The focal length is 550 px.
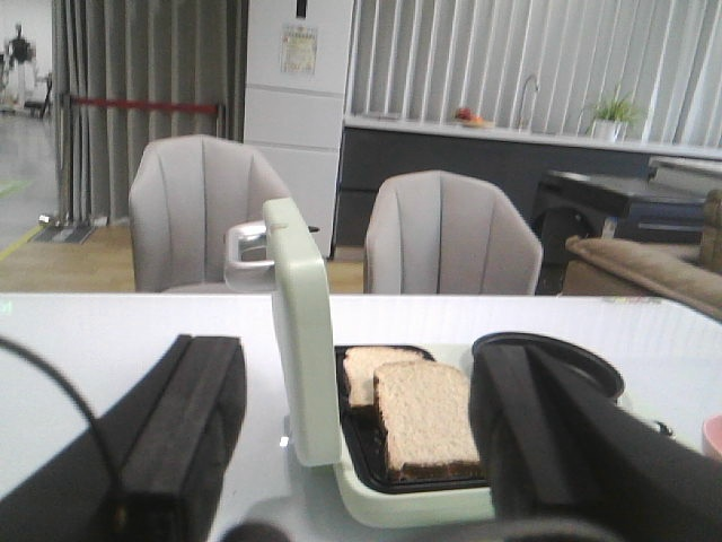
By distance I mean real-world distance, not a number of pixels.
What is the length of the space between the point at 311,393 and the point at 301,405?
13 millimetres

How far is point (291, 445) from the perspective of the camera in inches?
22.16

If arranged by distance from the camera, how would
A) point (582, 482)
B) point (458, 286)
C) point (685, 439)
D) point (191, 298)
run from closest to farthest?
1. point (582, 482)
2. point (685, 439)
3. point (191, 298)
4. point (458, 286)

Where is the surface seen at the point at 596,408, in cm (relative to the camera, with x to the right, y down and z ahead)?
(3.5, 2.4, 8.4)

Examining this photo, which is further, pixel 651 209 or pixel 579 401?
pixel 651 209

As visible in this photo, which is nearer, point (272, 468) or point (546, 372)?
point (546, 372)

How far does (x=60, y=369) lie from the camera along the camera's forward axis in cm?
66.3

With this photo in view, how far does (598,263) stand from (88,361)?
1664 mm

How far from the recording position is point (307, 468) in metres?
0.53

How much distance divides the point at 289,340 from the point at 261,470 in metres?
0.21

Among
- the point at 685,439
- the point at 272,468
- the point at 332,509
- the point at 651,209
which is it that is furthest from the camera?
the point at 651,209

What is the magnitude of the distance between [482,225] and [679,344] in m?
0.65

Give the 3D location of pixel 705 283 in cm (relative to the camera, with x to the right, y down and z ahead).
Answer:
(93.7, 10.4, 152.2)

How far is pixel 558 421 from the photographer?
8.8 cm

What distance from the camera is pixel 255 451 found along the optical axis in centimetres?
54.9

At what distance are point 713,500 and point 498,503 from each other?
1.33 inches

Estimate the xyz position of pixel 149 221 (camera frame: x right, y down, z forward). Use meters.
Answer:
(-0.601, -0.068, 1.573)

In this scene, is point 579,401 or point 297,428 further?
point 297,428

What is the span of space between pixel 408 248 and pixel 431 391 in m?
0.96

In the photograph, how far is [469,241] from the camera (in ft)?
4.95

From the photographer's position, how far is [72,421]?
22.46 inches

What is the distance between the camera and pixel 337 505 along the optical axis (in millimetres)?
490

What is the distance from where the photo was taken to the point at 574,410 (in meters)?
0.09
